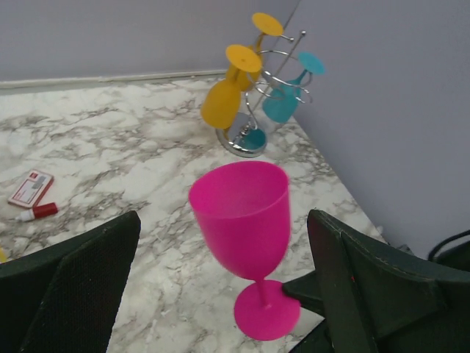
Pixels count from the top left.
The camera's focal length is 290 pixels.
Q1. Suppose the image were accidentally flipped top-to-bottom. On which side of centre would the red-capped vial then be, left or right?
A1. Left

Q2. Sliding the red-capped vial straight sideways out of the frame, which way is the longer trip, right or left?
A2. Right

